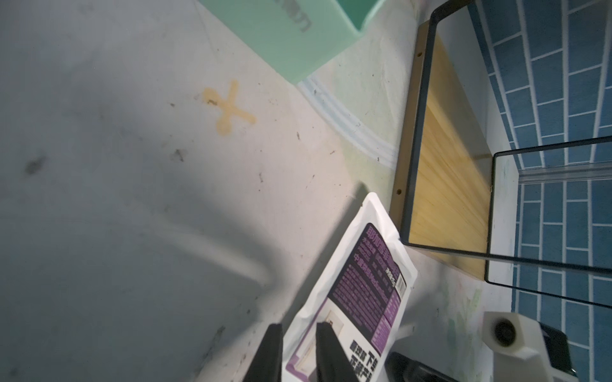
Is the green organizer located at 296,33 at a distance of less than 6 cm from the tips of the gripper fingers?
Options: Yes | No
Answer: No
